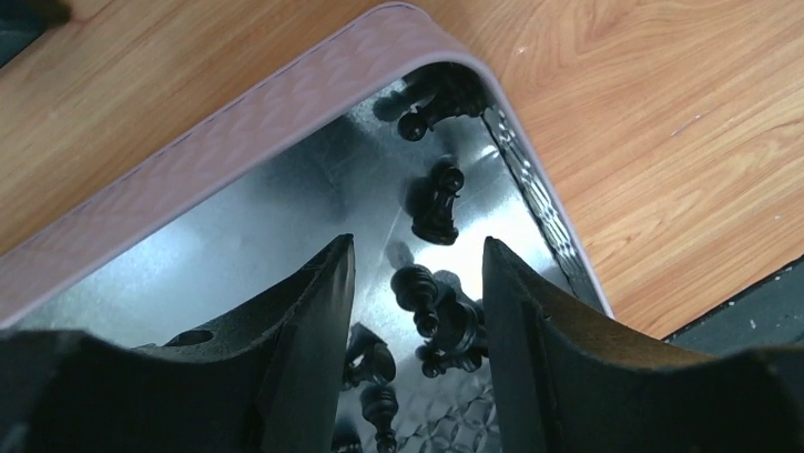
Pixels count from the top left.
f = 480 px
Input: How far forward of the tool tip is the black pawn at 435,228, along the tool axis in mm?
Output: Something like 8 mm.
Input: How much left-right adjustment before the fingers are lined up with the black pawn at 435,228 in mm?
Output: For the black pawn at 435,228: 6 mm right.
